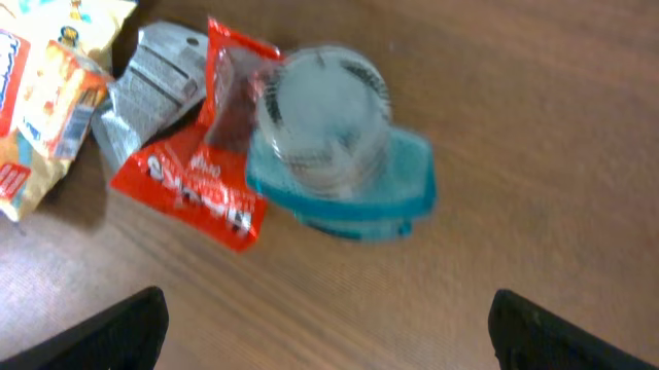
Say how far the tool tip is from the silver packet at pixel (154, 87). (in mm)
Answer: About 236mm.
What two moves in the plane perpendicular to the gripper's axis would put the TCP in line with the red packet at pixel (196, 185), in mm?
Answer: 86mm to the left, 21mm down.
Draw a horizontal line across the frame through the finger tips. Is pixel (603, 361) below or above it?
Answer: Below.
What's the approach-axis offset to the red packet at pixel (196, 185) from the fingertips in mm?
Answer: About 127mm.
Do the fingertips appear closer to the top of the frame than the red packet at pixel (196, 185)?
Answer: No.
